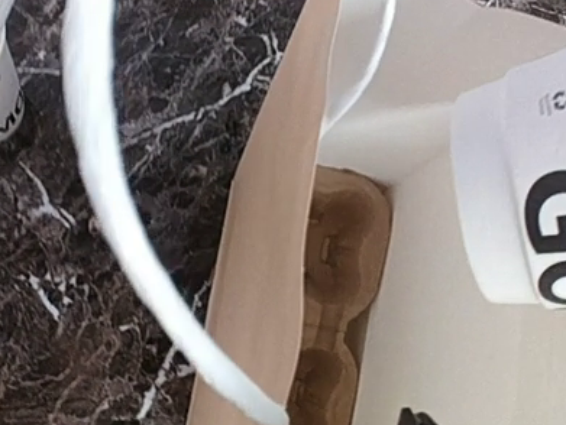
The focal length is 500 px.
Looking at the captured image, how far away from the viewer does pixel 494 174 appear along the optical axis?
0.340 ft

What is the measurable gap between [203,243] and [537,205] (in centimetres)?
30.7

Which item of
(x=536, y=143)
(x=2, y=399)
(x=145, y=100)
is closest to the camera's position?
(x=536, y=143)

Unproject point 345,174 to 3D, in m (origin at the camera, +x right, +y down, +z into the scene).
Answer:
(0.043, -0.026, 0.342)

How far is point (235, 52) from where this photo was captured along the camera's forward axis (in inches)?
16.63

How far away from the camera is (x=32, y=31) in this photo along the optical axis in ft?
1.26

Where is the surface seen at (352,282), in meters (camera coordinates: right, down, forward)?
(0.049, 0.049, 0.344)

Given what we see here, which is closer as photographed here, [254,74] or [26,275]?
[26,275]

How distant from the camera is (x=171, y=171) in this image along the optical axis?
1.268ft

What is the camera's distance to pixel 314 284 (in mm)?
356

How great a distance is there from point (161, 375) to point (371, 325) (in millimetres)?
157

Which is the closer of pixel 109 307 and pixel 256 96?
pixel 109 307

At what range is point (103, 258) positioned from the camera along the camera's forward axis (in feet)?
1.18

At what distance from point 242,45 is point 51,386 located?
0.33 m

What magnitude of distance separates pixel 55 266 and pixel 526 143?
343 millimetres

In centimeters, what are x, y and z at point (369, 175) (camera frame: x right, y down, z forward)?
(6.1, -2.6, 34.5)

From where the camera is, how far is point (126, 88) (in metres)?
0.39

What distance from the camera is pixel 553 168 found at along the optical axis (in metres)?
0.09

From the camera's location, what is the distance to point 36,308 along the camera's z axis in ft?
1.11

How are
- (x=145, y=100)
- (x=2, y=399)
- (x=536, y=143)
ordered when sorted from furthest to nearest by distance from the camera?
1. (x=145, y=100)
2. (x=2, y=399)
3. (x=536, y=143)

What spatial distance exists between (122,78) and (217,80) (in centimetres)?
8.2

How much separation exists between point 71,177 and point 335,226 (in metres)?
0.21

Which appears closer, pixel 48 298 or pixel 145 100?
pixel 48 298
